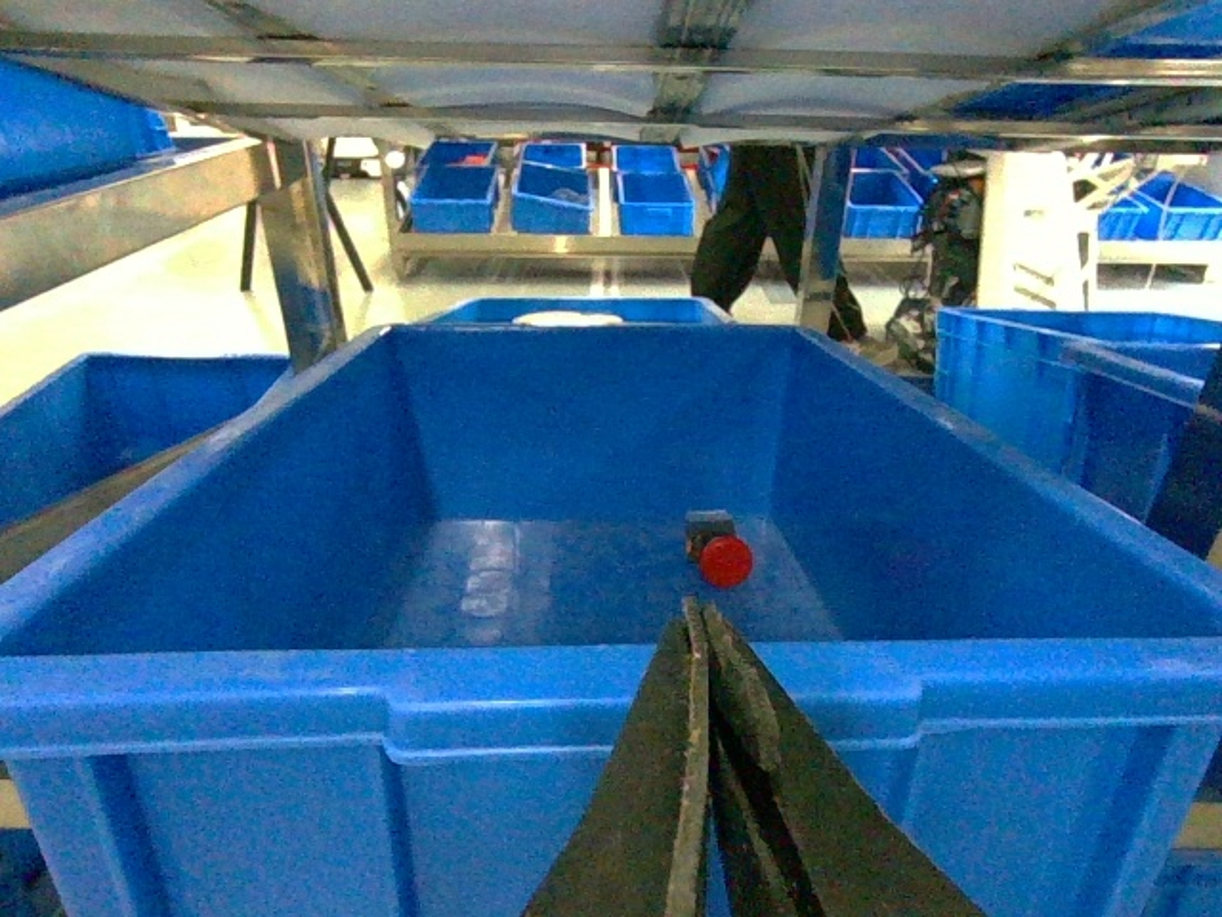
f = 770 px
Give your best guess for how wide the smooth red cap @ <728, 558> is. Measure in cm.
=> 3.8 centimetres
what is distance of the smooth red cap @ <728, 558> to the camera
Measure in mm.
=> 546 millimetres
